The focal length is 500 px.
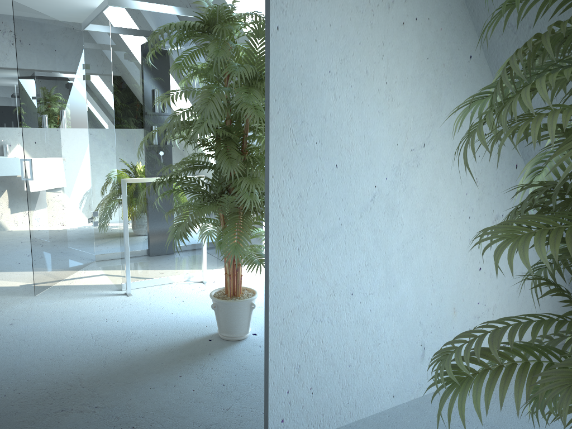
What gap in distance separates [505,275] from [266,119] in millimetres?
1562

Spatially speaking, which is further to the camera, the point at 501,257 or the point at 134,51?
the point at 501,257

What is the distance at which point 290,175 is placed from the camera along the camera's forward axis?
1745 mm

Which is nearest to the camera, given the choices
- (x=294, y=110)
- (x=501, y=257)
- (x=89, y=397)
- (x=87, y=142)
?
(x=87, y=142)

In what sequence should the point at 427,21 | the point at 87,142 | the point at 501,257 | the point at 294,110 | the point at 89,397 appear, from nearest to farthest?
the point at 87,142 → the point at 89,397 → the point at 294,110 → the point at 427,21 → the point at 501,257

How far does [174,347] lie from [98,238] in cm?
45

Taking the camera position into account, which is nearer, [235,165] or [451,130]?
[235,165]

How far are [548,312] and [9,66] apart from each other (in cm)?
280

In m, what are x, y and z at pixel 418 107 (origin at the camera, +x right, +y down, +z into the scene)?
(0.54, -0.44, 2.02)

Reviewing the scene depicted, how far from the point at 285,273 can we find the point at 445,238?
84 centimetres

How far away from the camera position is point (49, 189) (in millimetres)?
1362

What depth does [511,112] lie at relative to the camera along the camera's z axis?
3.11 ft

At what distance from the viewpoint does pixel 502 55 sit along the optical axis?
212cm

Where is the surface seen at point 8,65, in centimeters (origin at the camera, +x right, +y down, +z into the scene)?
(-71, -38, 127)

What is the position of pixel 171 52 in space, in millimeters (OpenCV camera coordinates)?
(-344, -484, 1483)

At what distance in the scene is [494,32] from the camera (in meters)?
2.07

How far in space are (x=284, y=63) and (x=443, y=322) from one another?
1.40 metres

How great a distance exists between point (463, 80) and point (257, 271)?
1.23 m

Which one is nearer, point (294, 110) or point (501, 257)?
point (294, 110)

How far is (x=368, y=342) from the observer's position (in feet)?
6.77

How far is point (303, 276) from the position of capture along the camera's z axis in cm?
184

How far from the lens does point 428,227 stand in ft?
7.07

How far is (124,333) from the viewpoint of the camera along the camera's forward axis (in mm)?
1531
